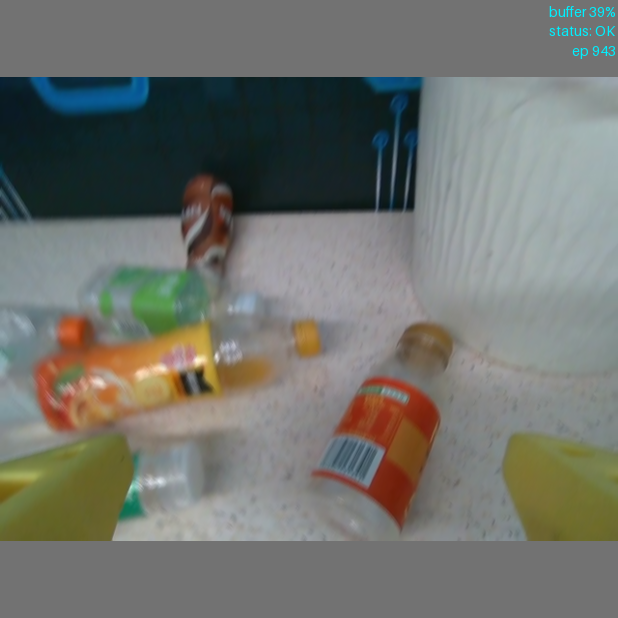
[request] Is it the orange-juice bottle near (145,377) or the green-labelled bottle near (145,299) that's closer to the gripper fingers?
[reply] orange-juice bottle
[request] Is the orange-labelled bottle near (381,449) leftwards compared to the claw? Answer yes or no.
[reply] no
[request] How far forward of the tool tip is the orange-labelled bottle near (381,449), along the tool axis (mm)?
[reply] 85
